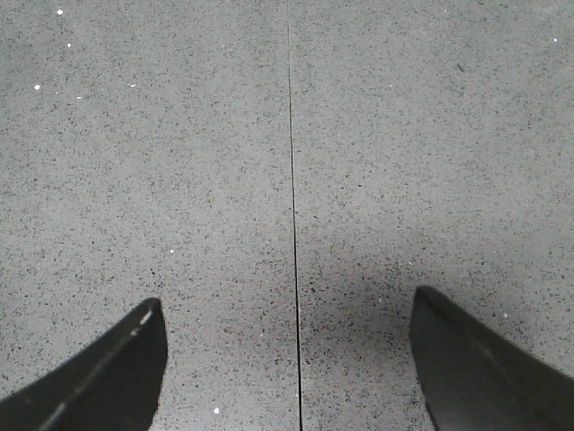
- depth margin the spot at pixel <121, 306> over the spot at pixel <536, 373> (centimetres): 29
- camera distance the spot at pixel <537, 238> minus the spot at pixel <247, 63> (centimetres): -7
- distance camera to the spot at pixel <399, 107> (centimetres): 42
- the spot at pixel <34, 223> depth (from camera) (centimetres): 39
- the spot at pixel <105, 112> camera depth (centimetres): 43
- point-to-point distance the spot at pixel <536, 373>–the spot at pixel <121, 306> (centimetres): 34
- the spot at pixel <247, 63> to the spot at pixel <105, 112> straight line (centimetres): 15
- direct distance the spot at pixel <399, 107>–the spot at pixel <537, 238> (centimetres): 17
